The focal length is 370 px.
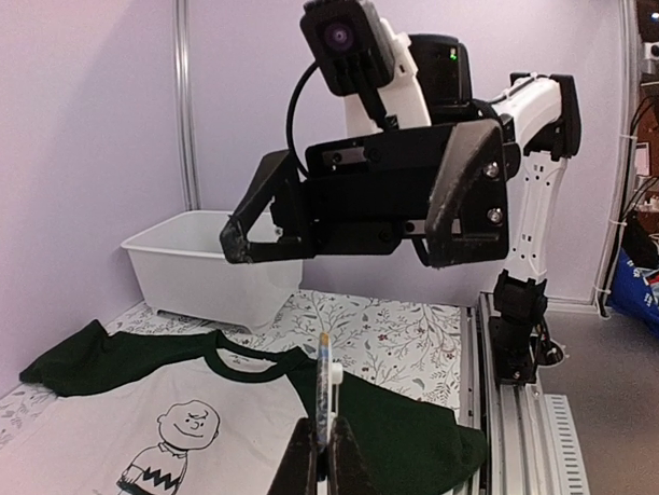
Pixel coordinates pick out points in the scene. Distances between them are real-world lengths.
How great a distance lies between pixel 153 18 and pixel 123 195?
439 millimetres

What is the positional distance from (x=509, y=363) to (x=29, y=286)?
836 mm

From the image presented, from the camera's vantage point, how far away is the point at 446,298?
820mm

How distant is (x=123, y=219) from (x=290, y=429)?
0.575 m

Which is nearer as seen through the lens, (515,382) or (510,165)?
(510,165)

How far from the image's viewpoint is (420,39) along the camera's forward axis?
218 mm

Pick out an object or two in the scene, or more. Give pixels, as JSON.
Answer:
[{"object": "brooch", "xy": [322, 392]}]

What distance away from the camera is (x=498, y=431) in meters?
0.416

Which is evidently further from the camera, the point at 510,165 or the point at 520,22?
the point at 520,22

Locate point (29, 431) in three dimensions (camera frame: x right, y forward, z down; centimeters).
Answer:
(-44.8, 37.4, 27.9)

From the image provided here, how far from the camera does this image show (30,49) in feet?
1.402

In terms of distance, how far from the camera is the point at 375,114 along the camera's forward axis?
0.602ft

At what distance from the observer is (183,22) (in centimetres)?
77.6

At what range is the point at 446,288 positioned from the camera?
812 mm

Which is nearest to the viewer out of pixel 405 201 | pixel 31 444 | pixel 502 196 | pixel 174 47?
pixel 502 196

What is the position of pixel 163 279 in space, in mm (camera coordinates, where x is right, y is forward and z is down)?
(-327, 671, 64)

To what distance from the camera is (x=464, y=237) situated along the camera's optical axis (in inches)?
6.16

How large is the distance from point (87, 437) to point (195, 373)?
208 mm
